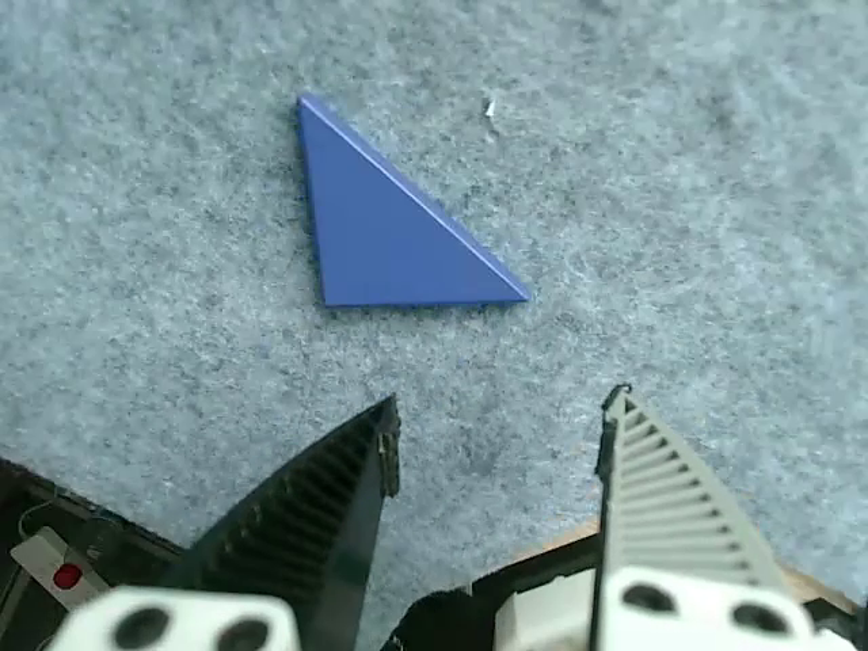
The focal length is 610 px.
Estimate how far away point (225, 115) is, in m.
0.134
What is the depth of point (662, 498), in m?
0.093
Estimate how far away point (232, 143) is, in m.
0.136
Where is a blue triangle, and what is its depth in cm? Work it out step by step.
Pixel: (389, 250)
Edge pixels: (324, 299), (420, 192)
Size in pixels = sqrt((420 - 324)**2 + (299 - 192)**2) = 144 px
True size ~ 3.2 cm
Depth = focal length * true size / size in pixels = 610 * 3.2 / 144 = 13.6 cm
